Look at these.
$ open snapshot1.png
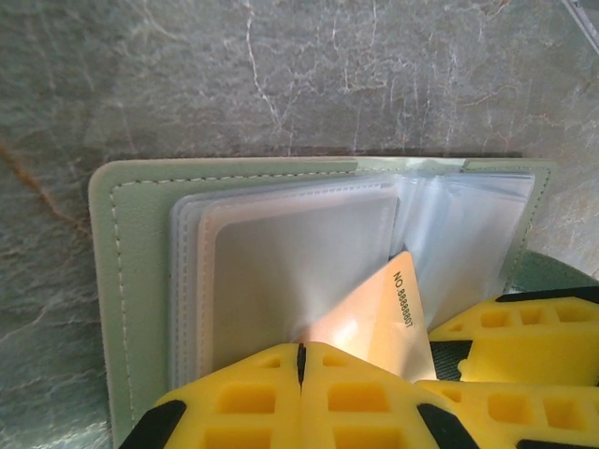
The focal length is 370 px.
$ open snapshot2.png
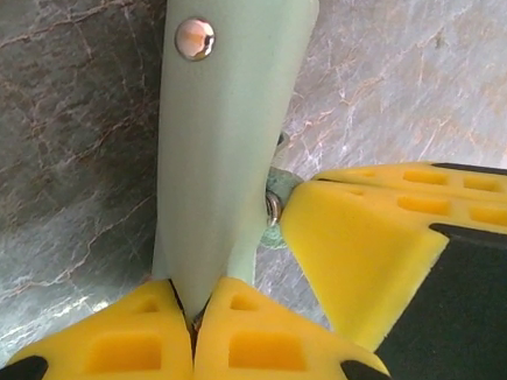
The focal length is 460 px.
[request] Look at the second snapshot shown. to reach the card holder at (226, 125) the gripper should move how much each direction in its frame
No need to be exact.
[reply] 6 mm right, 40 mm up, 2 mm forward
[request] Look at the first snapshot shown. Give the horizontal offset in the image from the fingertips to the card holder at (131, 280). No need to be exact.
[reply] 32 mm left
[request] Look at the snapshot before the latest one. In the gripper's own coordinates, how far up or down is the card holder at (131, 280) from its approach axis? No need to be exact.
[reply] 32 mm up
